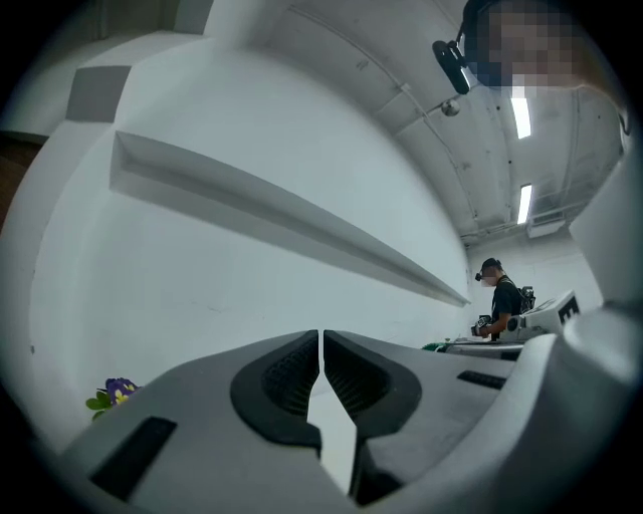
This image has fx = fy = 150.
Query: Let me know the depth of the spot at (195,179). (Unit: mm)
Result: 453 mm
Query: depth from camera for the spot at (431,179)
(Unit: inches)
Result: 75 in
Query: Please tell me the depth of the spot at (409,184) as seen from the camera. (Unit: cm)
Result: 127 cm
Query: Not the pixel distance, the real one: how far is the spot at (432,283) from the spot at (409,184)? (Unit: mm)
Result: 1080 mm
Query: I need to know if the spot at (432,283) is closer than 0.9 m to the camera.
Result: No
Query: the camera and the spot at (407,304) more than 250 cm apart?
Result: No
